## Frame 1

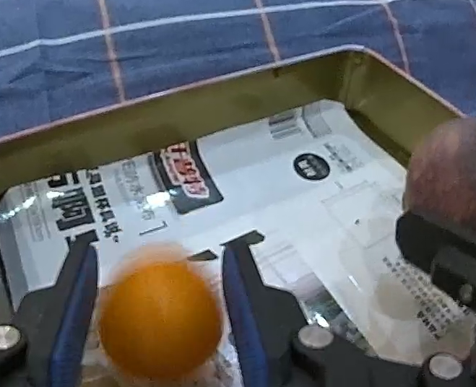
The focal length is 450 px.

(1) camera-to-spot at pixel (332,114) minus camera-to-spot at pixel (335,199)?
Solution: 39 mm.
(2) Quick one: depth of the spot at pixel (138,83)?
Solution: 223 mm.
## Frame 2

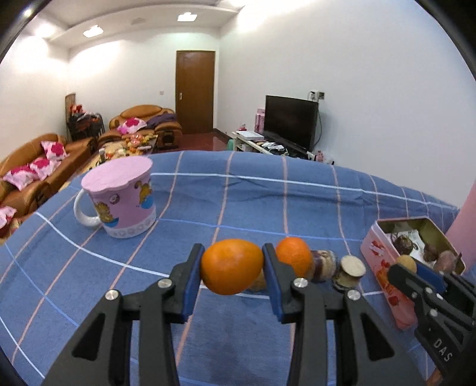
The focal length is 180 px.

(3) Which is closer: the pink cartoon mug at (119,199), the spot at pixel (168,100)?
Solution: The pink cartoon mug at (119,199).
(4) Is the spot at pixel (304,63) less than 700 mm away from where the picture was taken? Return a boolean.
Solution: False
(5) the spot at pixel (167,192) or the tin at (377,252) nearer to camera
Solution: The tin at (377,252).
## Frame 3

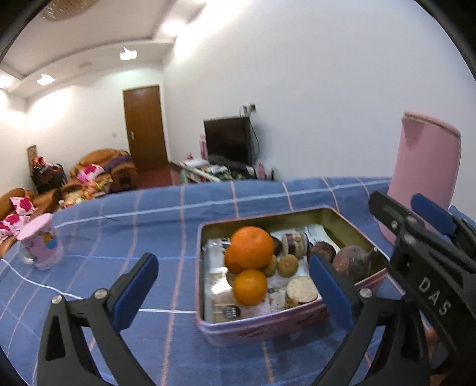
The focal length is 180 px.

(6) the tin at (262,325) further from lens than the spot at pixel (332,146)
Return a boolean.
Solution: False
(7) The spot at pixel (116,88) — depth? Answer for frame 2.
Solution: 2734 mm.
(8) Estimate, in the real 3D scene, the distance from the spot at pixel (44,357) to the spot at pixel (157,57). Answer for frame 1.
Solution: 186 mm.
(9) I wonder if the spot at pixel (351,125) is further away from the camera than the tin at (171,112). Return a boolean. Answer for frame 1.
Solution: True
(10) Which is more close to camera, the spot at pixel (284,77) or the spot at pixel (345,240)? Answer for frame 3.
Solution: The spot at pixel (345,240).
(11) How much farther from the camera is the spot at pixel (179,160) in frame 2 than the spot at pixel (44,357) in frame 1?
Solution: 234 mm.
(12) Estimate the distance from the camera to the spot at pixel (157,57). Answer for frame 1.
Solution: 226 mm.
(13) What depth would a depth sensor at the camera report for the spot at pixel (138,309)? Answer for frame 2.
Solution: 60 mm.
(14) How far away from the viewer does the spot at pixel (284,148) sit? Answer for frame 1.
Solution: 227 mm.
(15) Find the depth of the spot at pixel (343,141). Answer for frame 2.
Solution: 1200 mm.
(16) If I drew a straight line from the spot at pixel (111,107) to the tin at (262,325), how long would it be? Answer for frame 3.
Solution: 4568 mm.
